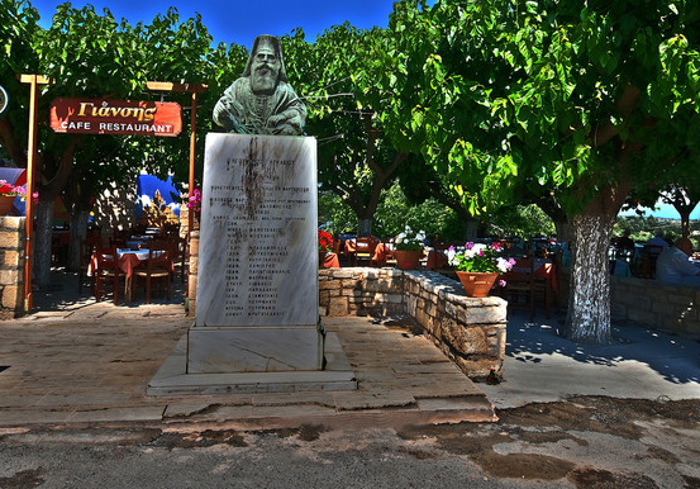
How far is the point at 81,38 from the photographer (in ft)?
32.7

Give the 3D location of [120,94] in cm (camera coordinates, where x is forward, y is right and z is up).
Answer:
(1044, -393, 258)

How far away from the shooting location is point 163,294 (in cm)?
1169

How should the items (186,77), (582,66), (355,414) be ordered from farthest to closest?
(186,77)
(582,66)
(355,414)

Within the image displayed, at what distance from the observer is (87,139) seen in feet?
42.1

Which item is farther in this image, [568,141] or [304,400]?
[568,141]

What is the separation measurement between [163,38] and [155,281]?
476 cm

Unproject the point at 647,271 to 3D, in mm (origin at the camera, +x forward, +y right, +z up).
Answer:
(13110, 6282, -545)

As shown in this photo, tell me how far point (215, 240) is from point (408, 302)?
14.1ft

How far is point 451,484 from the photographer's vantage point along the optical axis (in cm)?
366

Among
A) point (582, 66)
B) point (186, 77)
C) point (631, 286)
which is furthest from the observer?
point (186, 77)

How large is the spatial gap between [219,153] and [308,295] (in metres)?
1.51

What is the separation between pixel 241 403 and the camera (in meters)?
4.98

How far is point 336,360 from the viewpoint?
5.88 metres

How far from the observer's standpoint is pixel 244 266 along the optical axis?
18.3 feet

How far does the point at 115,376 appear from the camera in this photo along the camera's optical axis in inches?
227

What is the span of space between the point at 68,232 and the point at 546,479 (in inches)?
585

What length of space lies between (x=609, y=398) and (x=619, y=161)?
312cm

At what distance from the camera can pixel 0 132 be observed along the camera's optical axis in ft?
36.4

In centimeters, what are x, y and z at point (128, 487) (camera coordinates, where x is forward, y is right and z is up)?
(357, -122, -132)

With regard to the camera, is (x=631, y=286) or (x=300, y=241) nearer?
(x=300, y=241)

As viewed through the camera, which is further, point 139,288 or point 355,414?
point 139,288

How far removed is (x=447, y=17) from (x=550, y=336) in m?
4.22
